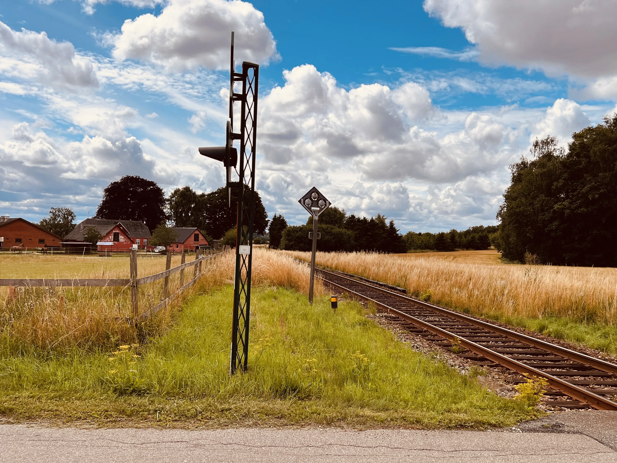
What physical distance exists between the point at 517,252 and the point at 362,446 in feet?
173

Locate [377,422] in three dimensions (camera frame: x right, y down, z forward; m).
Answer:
(0.68, 1.86, 4.50)

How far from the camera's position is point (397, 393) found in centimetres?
532

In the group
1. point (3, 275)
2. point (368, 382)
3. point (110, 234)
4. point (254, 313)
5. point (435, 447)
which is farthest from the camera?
point (110, 234)

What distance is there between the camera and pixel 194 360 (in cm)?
603

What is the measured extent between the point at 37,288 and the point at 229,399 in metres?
4.65

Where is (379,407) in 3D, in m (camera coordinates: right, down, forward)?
(0.76, 1.88, 4.94)

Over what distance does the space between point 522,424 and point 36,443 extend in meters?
4.49

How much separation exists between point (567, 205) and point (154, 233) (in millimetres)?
57977

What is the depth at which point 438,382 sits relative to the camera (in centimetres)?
594

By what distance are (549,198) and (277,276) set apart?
131ft

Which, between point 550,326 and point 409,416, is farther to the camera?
point 550,326

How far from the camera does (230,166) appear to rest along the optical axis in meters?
5.35

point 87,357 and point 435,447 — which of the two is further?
point 87,357

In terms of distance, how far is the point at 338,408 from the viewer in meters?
4.78

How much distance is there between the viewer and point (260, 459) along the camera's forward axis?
361cm

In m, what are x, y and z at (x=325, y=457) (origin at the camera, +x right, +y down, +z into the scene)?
(0.14, 1.80, 3.68)

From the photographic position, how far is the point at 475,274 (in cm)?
1776

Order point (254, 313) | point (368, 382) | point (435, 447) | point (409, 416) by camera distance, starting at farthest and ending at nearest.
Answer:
point (254, 313)
point (368, 382)
point (409, 416)
point (435, 447)

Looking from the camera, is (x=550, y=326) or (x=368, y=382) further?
(x=550, y=326)

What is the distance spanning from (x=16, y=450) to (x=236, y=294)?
8.17 feet

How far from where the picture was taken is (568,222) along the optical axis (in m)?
46.6

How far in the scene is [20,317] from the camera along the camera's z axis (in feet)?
22.7
